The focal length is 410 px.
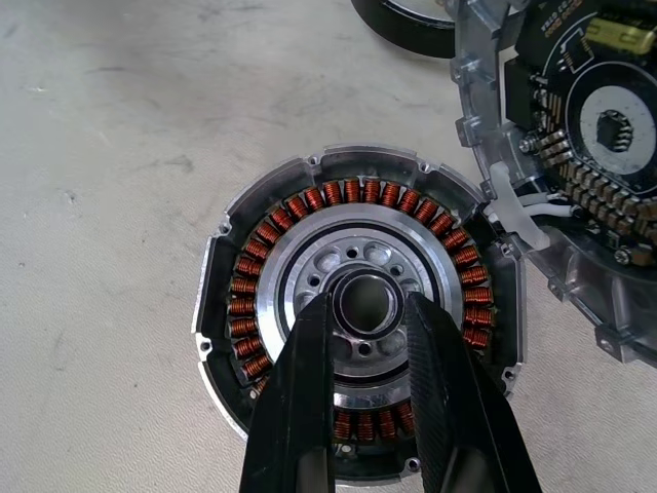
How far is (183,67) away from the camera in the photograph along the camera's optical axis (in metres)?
0.179

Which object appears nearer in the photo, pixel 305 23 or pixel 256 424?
pixel 256 424

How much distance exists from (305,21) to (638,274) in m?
0.167

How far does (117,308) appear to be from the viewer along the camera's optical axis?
0.145 meters

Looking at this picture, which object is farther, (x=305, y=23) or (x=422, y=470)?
(x=305, y=23)

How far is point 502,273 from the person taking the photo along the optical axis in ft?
0.381

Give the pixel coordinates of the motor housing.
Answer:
(349, 196)

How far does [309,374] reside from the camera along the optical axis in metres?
0.071

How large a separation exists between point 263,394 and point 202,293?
5.1cm

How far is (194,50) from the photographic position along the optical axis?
0.595 feet

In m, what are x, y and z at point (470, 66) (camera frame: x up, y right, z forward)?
(0.043, 0.035, 0.097)

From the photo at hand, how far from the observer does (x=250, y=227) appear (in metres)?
0.126

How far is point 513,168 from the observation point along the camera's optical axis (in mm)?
100

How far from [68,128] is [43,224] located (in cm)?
4.4

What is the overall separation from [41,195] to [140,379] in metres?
0.087

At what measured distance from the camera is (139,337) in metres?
0.141

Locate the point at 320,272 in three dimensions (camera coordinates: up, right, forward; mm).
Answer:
(-8, -1, 120)

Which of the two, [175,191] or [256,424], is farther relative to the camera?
[175,191]
